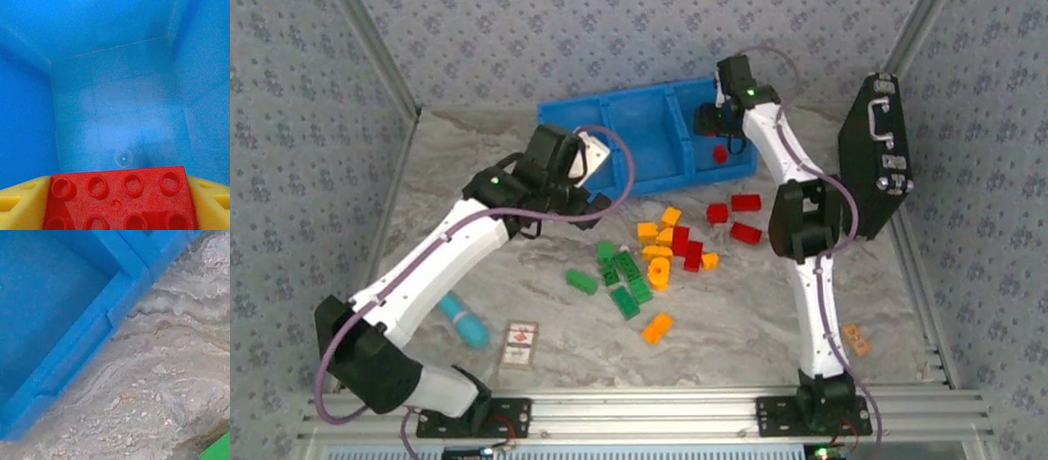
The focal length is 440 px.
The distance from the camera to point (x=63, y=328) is 0.349 metres.
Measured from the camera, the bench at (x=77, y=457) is 0.327 metres away.
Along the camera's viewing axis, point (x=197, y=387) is 0.320 metres out.
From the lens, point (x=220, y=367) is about 0.320 metres away.
